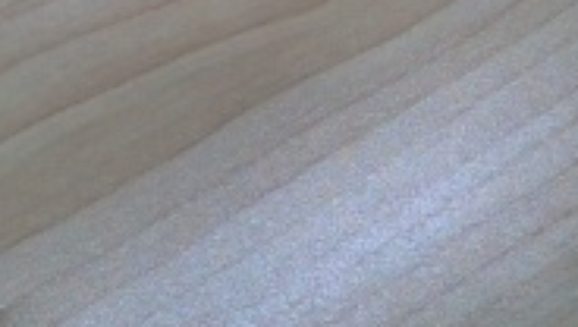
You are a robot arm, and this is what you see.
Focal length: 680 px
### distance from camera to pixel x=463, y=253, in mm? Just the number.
109

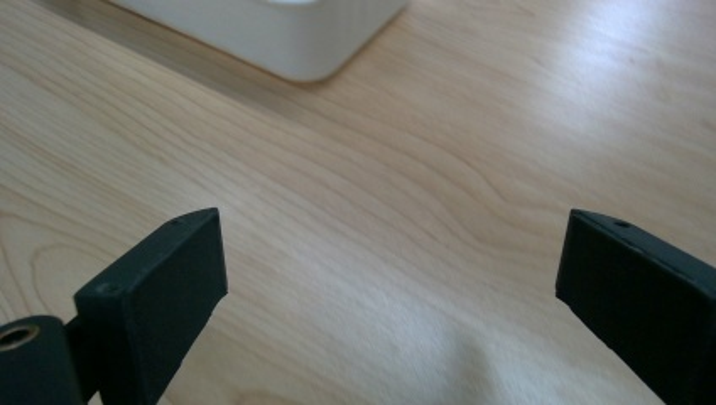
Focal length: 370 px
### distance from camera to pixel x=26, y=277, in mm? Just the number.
134

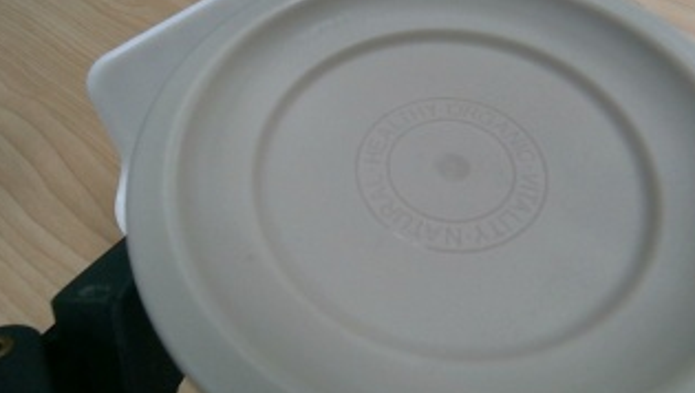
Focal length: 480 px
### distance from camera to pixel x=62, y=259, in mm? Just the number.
216

